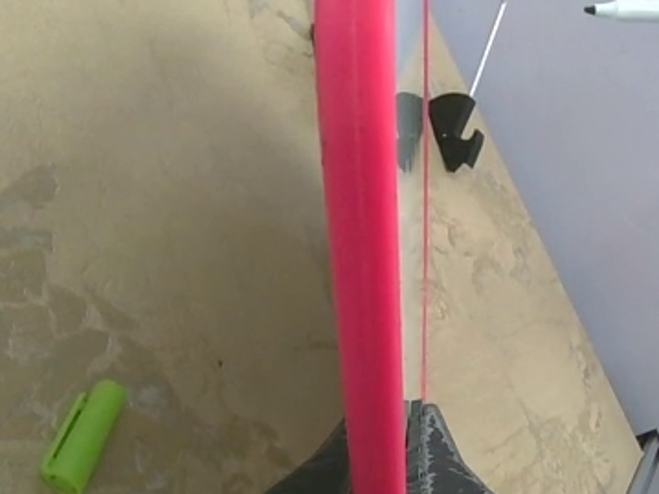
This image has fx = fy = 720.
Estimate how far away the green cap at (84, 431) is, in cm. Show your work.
True size: about 4.3 cm
Opposite edges: (56, 492), (109, 379)
Apparent size = sqrt((109 - 56)^2 + (492 - 379)^2) = 125 px
Depth = focal length * true size / apparent size = 720 * 4.3 / 125 = 24.8 cm
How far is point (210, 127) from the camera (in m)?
0.367
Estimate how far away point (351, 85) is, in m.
0.063
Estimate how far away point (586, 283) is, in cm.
77.5
